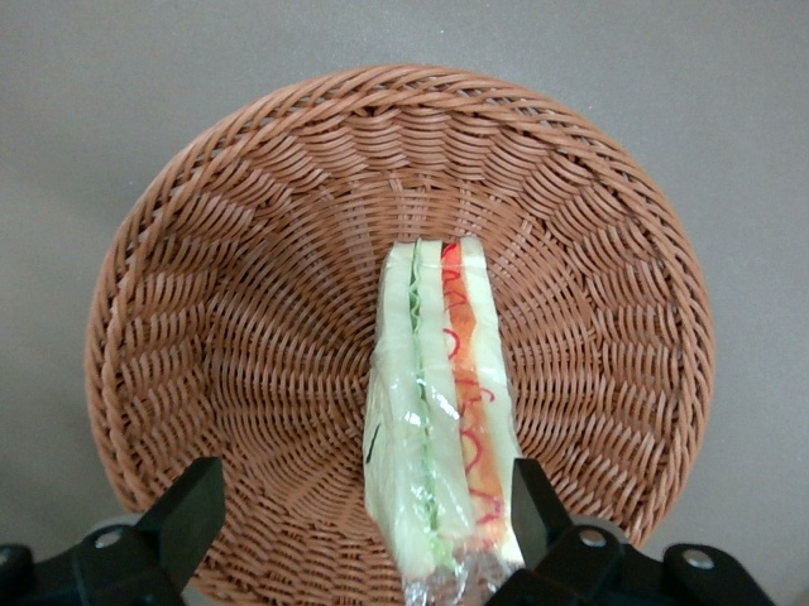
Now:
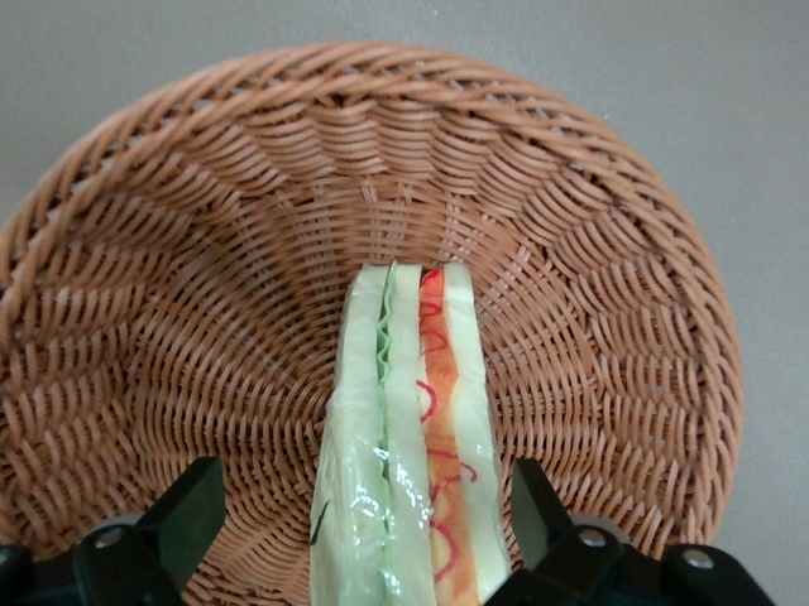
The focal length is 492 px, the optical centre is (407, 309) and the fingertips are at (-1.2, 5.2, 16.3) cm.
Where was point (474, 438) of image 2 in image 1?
[491, 369]
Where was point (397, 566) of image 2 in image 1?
[436, 456]
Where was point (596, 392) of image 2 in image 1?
[595, 341]
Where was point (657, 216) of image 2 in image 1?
[631, 187]
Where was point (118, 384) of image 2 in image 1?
[198, 353]
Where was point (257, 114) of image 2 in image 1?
[307, 126]
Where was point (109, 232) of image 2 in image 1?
[194, 227]
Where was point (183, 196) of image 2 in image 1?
[249, 195]
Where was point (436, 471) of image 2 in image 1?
[463, 394]
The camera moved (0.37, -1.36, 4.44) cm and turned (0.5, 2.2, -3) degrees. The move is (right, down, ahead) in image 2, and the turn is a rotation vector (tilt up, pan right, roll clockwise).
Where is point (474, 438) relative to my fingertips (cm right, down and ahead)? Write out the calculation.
Match in image 1: (491, 369)
Lens distortion: small
With the camera's turn undone = (491, 369) rotated by (-0.5, -2.2, 3) degrees = (468, 377)
Shift in y = 377 − 438 = -61 px
Pixels from centre = 377 − 309 = 68 px
Depth = (focal length × move down − pixels from centre × move ahead) / shift = (492 × (-1.36) − 68 × 4.44) / (-61) = (-669.12 − 301.92) / (-61) = -971.04 / (-61) = 15.9 cm
Right of the camera = (x − centre x) × depth / focal length = (474 − 407) × 15.9 / 492 = 2.2 cm
Down from the camera = (y − centre y) × depth / focal length = (438 − 309) × 15.9 / 492 = 4.2 cm
Offset = (right, down, depth) − fingertips = (2.2, 4.2, 15.9) − (-1.2, 5.2, 16.3) = (3.4, -1.0, -0.4) cm
Is that point where the fingertips would close? maybe
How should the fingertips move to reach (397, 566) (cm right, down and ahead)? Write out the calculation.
Match in image 1: (436, 456)
Lens distortion: small
With the camera's turn undone = (436, 456) rotated by (-0.5, -2.2, 3) degrees = (409, 461)
Shift in y = 461 − 566 = -105 px
Pixels from centre = 461 − 309 = 152 px
Depth = (focal length × move down − pixels from centre × move ahead) / shift = (492 × (-1.36) − 152 × 4.44) / (-105) = (-669.12 − 674.88) / (-105) = -1344 / (-105) = 12.8 cm
Right of the camera = (x − centre x) × depth / focal length = (397 − 407) × 12.8 / 492 = -0.3 cm
Down from the camera = (y − centre y) × depth / focal length = (566 − 309) × 12.8 / 492 = 6.7 cm
Offset = (right, down, depth) − fingertips = (-0.3, 6.7, 12.8) − (-1.2, 5.2, 16.3) = (0.9, 1.5, -3.5) cm
Is that point where the fingertips would close? maybe
